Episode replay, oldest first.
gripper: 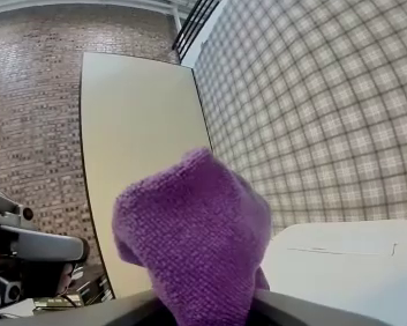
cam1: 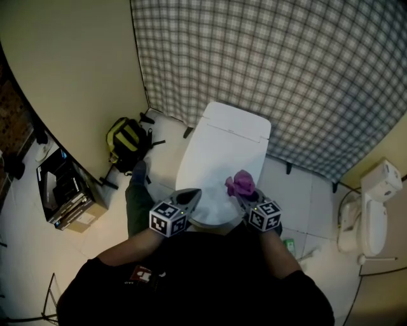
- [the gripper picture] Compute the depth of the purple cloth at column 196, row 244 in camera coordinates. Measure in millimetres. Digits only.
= 64
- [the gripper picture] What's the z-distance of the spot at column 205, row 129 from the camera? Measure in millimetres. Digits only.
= 1372
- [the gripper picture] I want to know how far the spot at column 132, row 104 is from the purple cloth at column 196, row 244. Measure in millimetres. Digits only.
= 1225
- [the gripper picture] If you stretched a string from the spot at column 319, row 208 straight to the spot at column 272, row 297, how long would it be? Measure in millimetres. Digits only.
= 671
